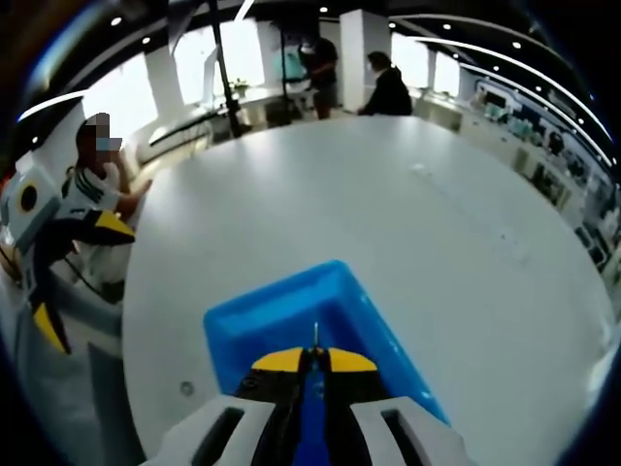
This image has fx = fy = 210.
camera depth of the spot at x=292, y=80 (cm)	130.9
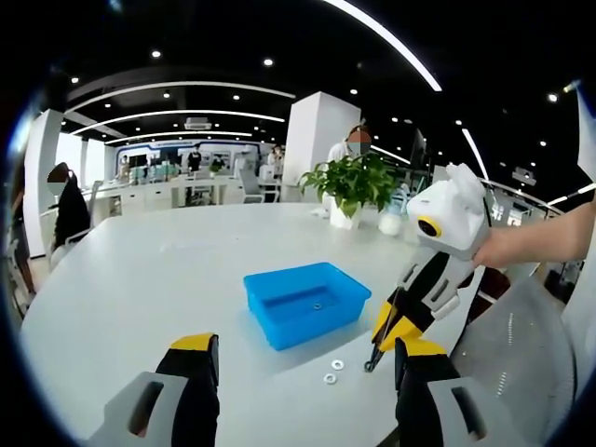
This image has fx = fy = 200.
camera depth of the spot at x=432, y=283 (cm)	17.0
